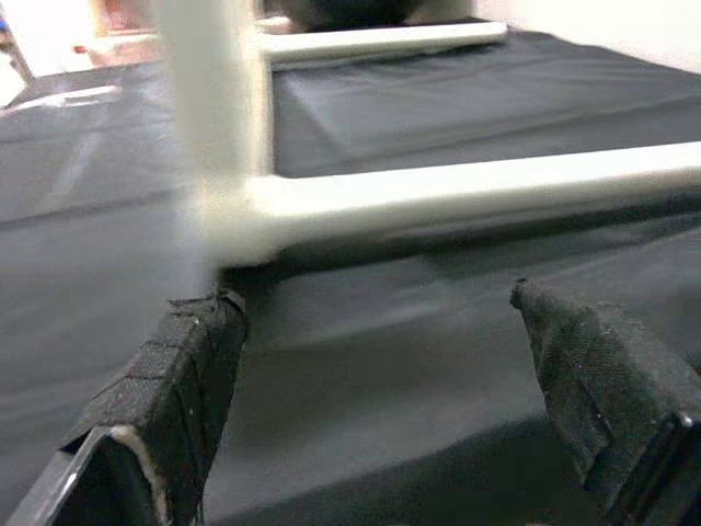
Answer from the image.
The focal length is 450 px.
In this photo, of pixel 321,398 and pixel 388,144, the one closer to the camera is pixel 321,398.
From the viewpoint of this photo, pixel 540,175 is 28.4 cm away.
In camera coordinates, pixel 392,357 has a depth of 22.2 cm.
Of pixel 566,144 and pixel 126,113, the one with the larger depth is pixel 126,113.
